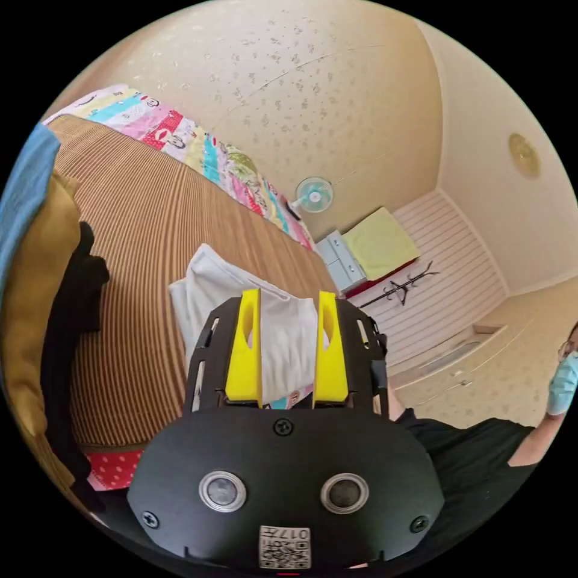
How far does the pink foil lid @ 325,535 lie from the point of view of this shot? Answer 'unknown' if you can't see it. unknown
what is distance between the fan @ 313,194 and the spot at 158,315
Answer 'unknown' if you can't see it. 66.2 inches.
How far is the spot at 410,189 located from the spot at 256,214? 116.8 inches.
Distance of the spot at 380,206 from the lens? 96.5 inches.
